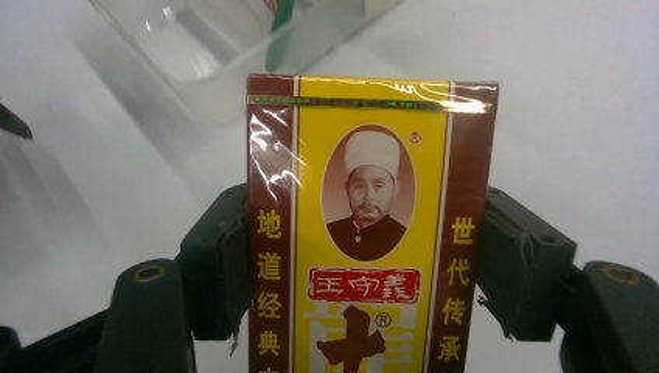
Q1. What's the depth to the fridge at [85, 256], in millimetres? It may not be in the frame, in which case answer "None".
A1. None

